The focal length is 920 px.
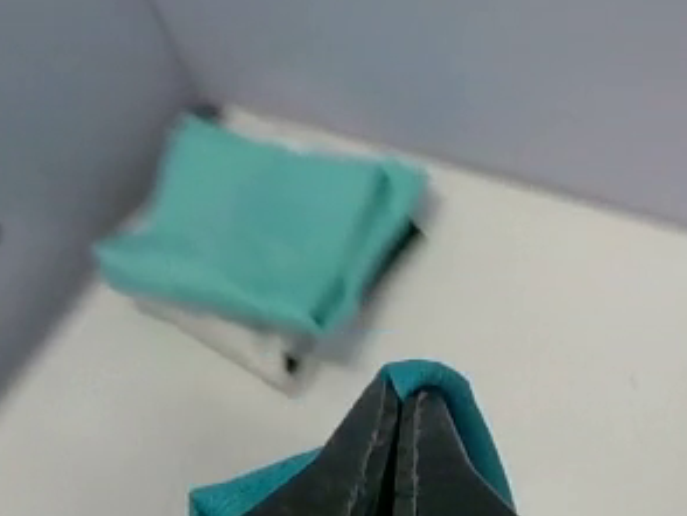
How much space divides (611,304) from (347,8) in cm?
31.5

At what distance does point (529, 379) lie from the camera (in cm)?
68.9

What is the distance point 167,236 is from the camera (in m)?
0.802

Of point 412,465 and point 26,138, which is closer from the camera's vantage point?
point 412,465

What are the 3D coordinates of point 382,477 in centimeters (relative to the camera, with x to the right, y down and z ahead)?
(0.4, 2.5, 10.3)

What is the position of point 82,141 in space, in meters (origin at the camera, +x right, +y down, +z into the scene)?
(-0.241, -0.108, 0.888)

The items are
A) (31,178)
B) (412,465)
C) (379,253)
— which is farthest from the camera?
(31,178)

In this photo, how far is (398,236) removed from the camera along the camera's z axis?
0.786 m

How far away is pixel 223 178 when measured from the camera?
820mm

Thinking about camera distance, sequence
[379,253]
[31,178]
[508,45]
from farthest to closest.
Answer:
[31,178] > [379,253] > [508,45]

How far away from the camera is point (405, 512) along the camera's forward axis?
91 millimetres

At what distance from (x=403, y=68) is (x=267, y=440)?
0.321 meters

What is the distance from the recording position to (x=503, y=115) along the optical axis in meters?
0.739

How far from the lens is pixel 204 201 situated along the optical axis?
812 millimetres

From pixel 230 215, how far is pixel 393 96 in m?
0.174

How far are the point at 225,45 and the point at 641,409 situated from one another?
0.511m

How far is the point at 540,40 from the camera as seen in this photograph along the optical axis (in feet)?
2.123

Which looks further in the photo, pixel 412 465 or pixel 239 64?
pixel 239 64

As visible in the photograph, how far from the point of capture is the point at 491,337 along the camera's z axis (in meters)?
0.719

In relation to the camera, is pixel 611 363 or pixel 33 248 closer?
pixel 611 363

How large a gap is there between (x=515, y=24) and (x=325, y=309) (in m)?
0.253

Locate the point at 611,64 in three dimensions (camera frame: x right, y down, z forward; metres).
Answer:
(0.186, -0.135, 0.627)

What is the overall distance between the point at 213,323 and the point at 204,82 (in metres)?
0.313
